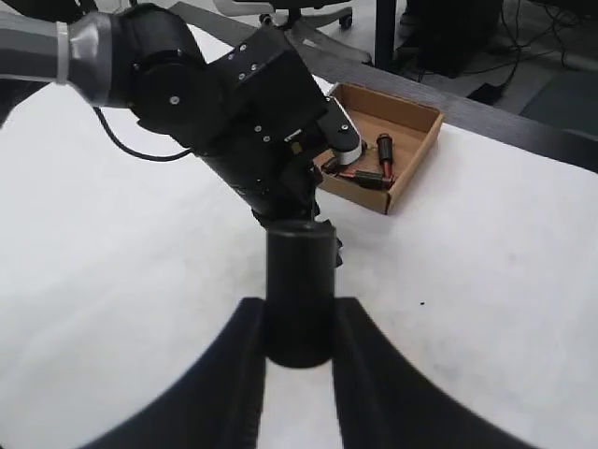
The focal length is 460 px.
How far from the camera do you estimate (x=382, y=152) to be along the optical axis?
58.6 centimetres

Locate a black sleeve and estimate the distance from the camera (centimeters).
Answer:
(299, 289), 11.2 centimeters

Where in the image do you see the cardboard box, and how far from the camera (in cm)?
(416, 159), 54.0 cm

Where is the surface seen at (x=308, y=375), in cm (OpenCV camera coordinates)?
(0.9, 16.3, 44.1)

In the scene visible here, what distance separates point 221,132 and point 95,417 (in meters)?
0.303

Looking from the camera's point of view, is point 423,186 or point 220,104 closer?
point 220,104

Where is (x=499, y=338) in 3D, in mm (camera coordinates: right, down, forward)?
(191, 128, 444)

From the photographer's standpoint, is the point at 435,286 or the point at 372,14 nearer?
the point at 435,286

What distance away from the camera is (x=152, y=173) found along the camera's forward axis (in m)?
0.627

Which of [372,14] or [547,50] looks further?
[372,14]

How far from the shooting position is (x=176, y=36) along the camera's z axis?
31.1 cm

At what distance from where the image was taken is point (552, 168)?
56.2cm

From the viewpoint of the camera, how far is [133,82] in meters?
0.304

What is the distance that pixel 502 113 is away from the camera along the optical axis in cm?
63.3

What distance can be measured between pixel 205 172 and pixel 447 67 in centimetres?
143.4

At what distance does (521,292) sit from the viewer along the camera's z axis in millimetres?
470

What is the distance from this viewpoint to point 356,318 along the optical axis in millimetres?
103

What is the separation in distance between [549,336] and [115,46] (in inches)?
17.49

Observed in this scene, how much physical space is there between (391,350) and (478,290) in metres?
0.423
